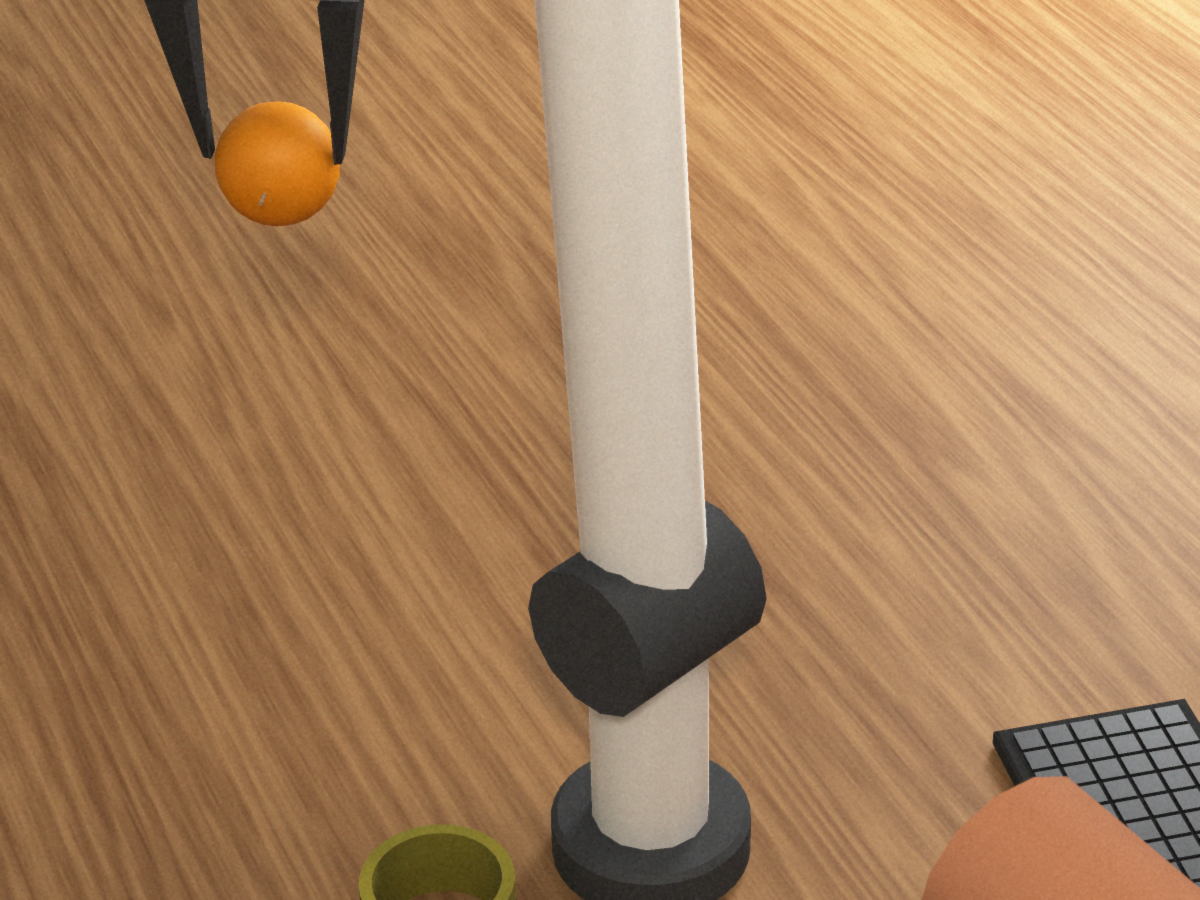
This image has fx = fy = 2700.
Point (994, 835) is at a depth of 0.80 m.
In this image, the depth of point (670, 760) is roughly 1.57 m.
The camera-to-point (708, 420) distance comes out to 2.03 m.
